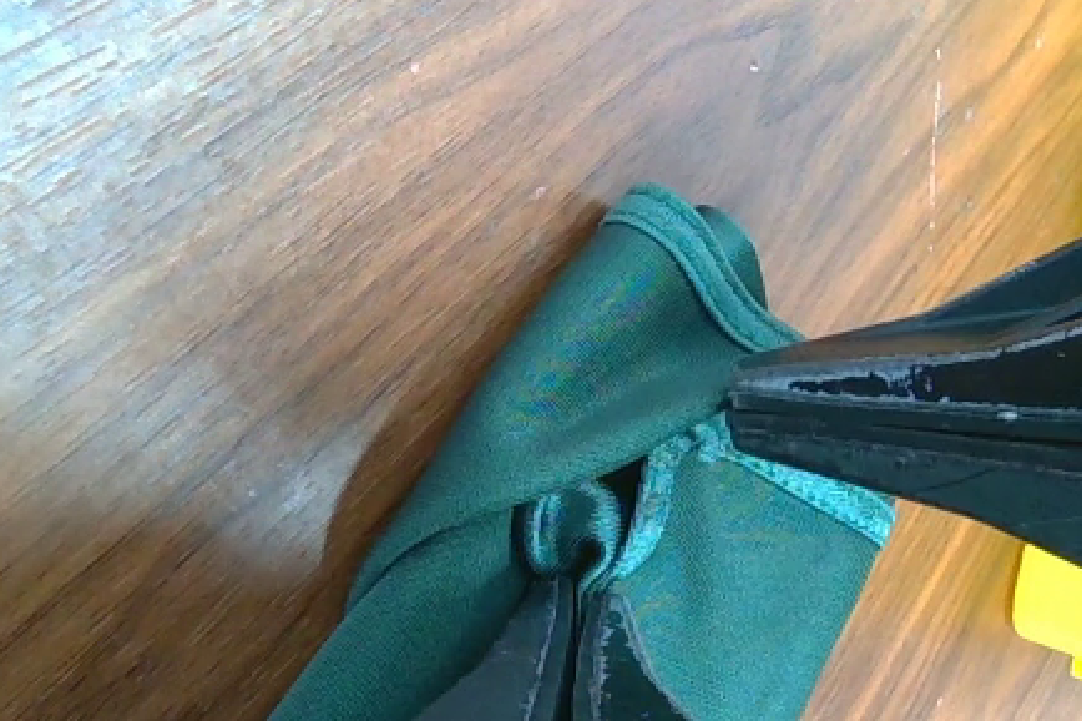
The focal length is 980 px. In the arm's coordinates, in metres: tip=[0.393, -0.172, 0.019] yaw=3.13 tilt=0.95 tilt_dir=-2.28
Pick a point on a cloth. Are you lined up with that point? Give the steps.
Cloth: pixel (592, 465)
Spot straight below the gripper: (535, 593)
Error right in the picture ≈ -0.003 m
Error up in the picture ≈ 0.024 m
Picture right, in the arm's axes = (cos(yaw), sin(yaw)) = (cos(3.13), sin(3.13)) = (-1.000, 0.012)
Picture up, in the arm's axes = (-sin(yaw), cos(yaw)) = (-0.012, -1.000)
Move = error right × picture right + error up × picture up = -0.003 × (-1.000, 0.012) + 0.024 × (-0.012, -1.000) = (0.003, -0.024) m
Goal = tip + move = (0.393, -0.172) + (0.003, -0.024) = (0.396, -0.196) m
Length of the move = √(0.003² + (-0.024)²) = 0.024 m
Lined up (within 0.02 m)? 0.024 ≥ 0.02, so no
